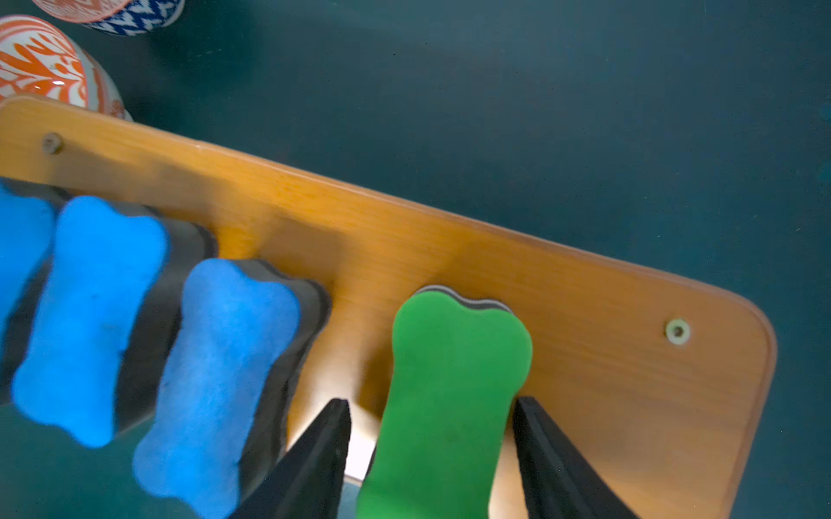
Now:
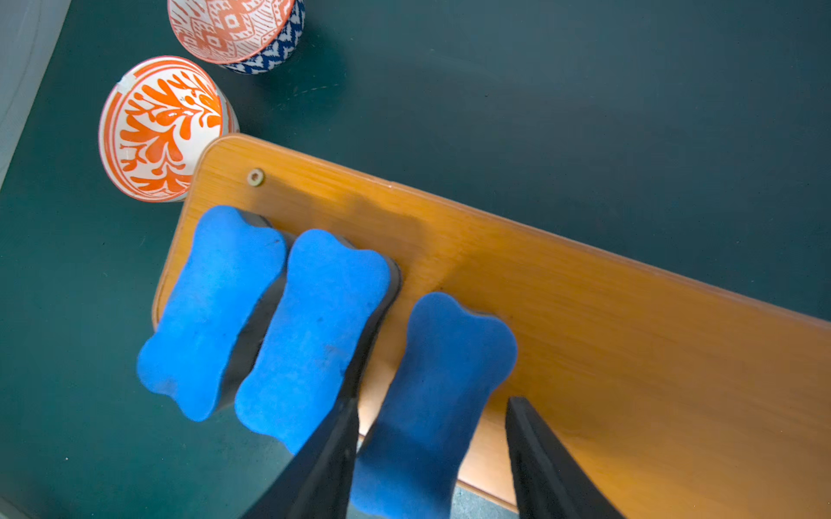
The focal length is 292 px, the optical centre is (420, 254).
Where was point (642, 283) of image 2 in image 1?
[457, 236]
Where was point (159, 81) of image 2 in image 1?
[15, 46]
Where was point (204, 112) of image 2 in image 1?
[82, 82]
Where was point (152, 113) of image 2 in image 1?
[17, 85]
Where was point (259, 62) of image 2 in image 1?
[129, 21]
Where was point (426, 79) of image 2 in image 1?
[329, 37]
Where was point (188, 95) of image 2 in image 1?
[58, 62]
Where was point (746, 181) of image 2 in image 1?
[653, 132]
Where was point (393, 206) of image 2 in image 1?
[203, 168]
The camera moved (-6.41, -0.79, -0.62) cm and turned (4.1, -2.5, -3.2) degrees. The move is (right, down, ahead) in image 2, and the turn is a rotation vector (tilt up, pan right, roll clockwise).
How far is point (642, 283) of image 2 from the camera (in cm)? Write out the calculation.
Match in image 1: (457, 236)
Lens distortion: small
Corrected for the turn = (457, 236) rotated by (-4.1, 2.5, 3.2) degrees = (470, 259)
Parallax in x = 470 − 642 = -172 px
Pixels from centre = 470 − 420 = 50 px
Depth = (focal length × move right − pixels from centre × move ahead) ÷ parallax = (292 × (-6.41) − 50 × (-0.62)) ÷ (-172) = (-1871.72 − (-31)) ÷ (-172) = -1840.72 ÷ (-172) = 10.7 cm
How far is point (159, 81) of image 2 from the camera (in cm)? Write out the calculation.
Match in image 1: (15, 46)
Lens distortion: small, but non-square pixels can throw off triangulation
Estimated depth ≈ 25.3 cm
